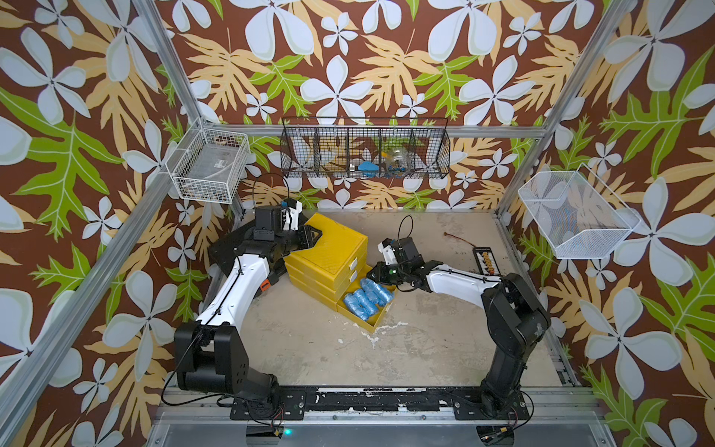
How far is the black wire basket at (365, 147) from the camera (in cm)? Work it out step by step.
Edge pixels: (365, 116), (365, 178)
Real size ≈ 21.6 cm
Size in pixels = 178 - 116 = 62 px
Focal length ≈ 270 px
Distance = focal length · real size / size in pixels = 270 · 21.6 / 62 = 94.1 cm
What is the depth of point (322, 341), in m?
0.873
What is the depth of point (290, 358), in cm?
83.8
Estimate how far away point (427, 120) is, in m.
0.944
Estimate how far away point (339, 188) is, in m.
1.182
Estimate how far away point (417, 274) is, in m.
0.703
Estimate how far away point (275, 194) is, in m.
1.203
